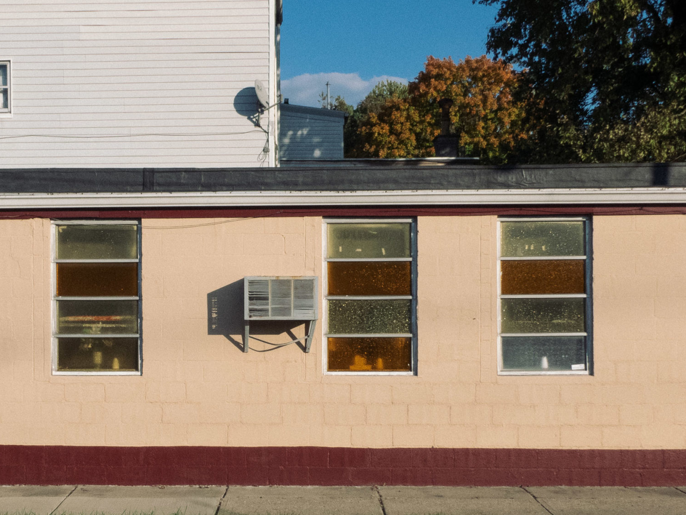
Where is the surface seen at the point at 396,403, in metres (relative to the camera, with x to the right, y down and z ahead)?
(0.58, 1.58, 8.92)

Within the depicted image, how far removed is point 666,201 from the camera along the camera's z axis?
28.9 feet

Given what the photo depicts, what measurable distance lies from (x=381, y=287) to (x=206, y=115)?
810 centimetres

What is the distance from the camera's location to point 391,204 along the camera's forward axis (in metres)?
8.82

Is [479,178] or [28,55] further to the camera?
[28,55]

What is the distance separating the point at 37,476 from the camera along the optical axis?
8892 millimetres

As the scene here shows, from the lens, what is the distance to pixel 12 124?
628 inches

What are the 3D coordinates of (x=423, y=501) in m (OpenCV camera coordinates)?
(0.81, 2.44, 8.29)

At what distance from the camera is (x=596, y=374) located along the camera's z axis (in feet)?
29.3

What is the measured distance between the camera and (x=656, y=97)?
1623 centimetres

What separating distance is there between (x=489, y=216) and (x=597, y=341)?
70.4 inches

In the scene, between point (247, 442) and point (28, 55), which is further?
point (28, 55)

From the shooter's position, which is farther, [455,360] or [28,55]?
[28,55]

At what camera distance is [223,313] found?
8.91 metres

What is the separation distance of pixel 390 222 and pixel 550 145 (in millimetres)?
9362

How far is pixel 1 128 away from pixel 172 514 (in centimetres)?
1087

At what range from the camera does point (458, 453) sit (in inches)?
350

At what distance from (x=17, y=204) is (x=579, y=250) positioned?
20.3 ft

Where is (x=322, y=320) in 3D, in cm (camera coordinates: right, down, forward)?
(-23, 69, 899)

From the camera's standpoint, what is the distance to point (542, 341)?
9.04 metres

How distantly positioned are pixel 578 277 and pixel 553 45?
9.18 metres
